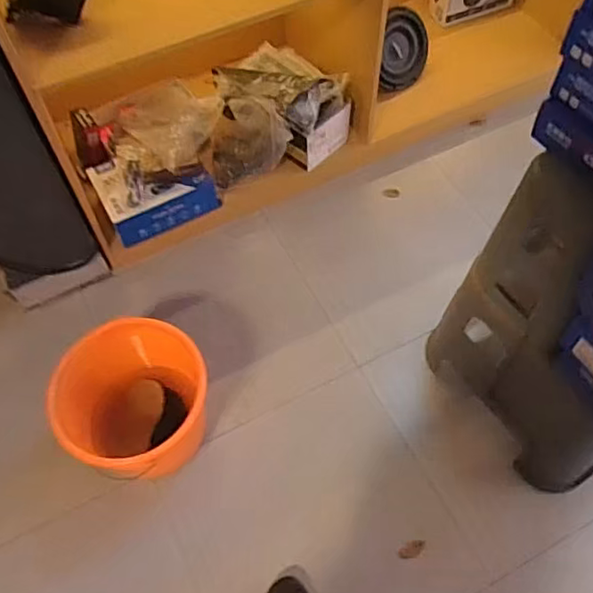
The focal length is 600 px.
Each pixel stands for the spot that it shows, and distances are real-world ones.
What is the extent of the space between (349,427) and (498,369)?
409 mm

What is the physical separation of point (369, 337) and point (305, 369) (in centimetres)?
19.4

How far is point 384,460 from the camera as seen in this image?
150.1 cm

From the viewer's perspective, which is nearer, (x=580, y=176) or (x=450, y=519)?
(x=580, y=176)

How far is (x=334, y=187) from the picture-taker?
187.0 centimetres

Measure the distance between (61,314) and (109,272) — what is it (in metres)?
0.17

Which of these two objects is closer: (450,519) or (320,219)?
(450,519)

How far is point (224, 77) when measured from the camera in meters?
1.76

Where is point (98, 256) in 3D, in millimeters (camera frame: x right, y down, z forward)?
(-533, -107, 1626)

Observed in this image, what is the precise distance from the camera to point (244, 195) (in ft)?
5.84

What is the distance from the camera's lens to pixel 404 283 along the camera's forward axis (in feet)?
6.51

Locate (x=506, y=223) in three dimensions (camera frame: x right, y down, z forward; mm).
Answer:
(414, -145, 1191)

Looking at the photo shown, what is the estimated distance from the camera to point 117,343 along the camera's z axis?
131.0 centimetres

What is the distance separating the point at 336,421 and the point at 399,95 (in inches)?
43.92

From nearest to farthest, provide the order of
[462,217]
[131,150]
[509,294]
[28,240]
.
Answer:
1. [509,294]
2. [28,240]
3. [131,150]
4. [462,217]

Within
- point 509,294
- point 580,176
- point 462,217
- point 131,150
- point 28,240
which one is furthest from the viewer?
point 462,217

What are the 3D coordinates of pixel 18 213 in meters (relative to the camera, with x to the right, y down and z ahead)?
(-0.622, -0.186, 1.350)

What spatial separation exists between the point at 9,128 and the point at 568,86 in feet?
3.53

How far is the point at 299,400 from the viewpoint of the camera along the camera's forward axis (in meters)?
1.58

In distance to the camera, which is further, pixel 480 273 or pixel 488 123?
pixel 488 123

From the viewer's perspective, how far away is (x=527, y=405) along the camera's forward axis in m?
1.32

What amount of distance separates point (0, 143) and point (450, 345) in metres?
1.12

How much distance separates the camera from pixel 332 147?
1.79 meters
